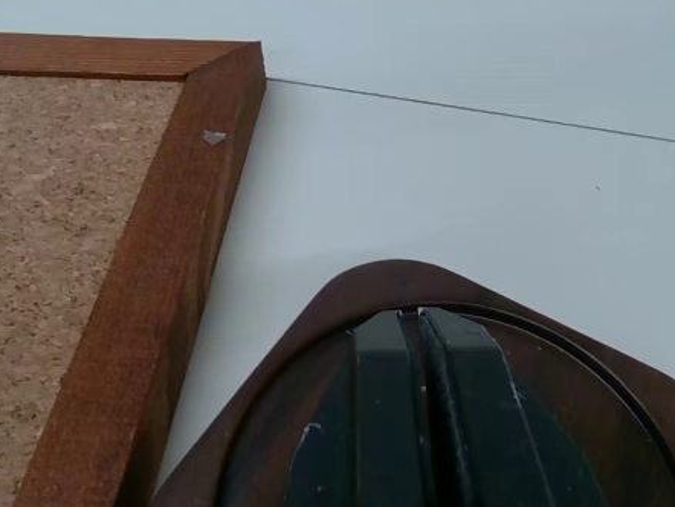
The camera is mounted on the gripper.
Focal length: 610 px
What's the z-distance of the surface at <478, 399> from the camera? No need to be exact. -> It's 0.07 m away.
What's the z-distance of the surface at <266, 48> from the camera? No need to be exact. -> It's 0.21 m away.
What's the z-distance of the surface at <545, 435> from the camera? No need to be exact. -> It's 0.07 m away.
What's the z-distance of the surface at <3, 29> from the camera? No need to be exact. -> It's 0.22 m away.
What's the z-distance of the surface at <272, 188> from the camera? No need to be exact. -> It's 0.17 m away.
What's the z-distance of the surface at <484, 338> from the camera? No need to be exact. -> It's 0.08 m away.
